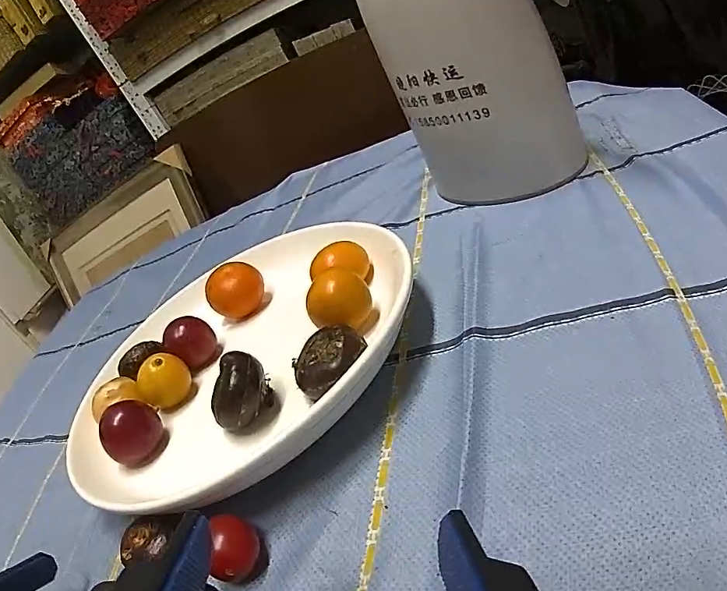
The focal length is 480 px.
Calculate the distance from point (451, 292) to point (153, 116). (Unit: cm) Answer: 121.4 centimetres
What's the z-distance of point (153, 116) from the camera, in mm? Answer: 1192 millimetres
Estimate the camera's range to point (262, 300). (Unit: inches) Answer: 14.2 inches
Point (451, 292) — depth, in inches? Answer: 11.3 inches
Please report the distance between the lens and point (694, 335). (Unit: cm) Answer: 18.2 centimetres
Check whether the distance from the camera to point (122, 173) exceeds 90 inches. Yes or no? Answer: no
